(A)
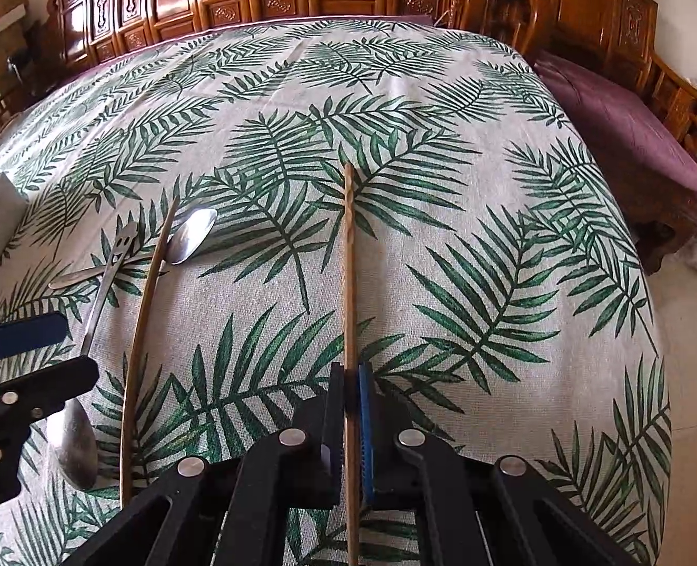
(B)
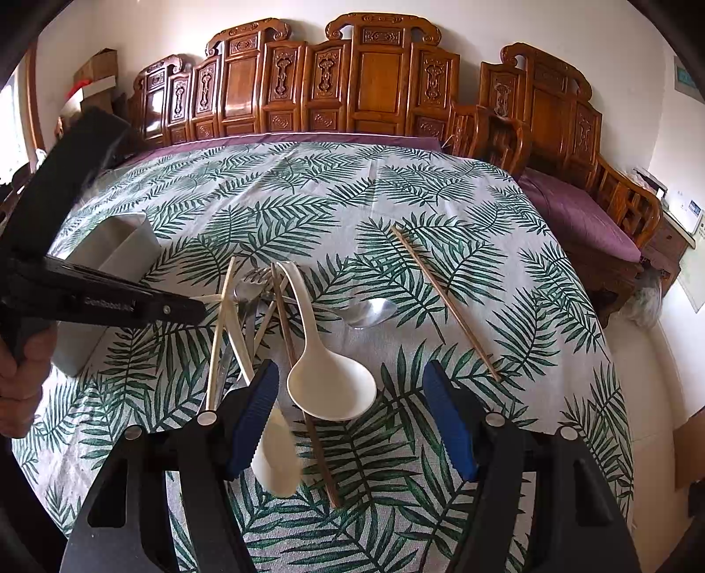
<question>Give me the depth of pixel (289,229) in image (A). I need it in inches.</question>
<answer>6.7 in</answer>
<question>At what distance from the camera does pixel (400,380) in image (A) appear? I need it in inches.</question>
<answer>5.1 in</answer>
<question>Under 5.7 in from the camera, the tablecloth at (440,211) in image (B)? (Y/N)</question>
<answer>N</answer>
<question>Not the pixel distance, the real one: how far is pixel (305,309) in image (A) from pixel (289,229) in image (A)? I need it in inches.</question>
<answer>1.9 in</answer>
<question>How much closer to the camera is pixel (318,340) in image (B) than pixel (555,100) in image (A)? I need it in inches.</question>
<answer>3.2 in</answer>
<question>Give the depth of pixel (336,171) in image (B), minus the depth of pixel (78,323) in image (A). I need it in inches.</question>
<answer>11.8 in</answer>
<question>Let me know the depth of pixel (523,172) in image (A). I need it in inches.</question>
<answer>7.8 in</answer>
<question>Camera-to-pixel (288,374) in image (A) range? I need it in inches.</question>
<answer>5.1 in</answer>
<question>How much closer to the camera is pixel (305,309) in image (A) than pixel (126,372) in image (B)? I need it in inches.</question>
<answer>1.1 in</answer>
